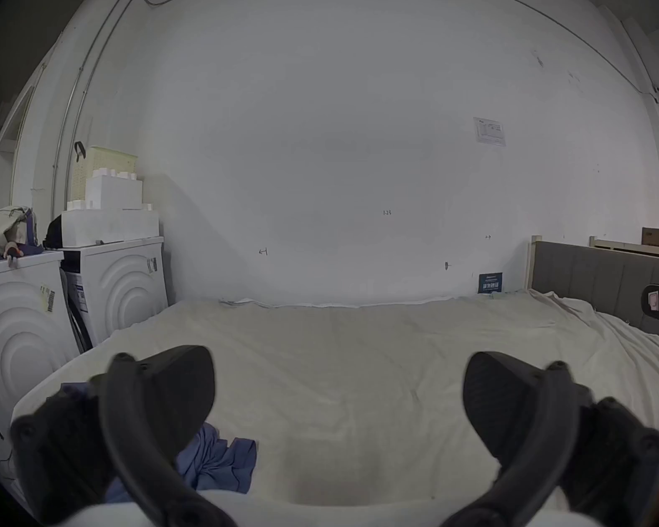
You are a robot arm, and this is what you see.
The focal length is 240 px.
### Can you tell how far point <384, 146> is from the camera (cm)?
The camera is 109.3 centimetres from point <384, 146>.

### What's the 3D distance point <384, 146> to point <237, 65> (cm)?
Around 105.2 centimetres, point to point.

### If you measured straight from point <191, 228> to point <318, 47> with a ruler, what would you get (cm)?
That's roughly 130.6 centimetres.

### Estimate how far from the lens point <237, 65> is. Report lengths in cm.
Around 103.5 centimetres.

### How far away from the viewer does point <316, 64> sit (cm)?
Point <316, 64> sits about 102.2 centimetres away.

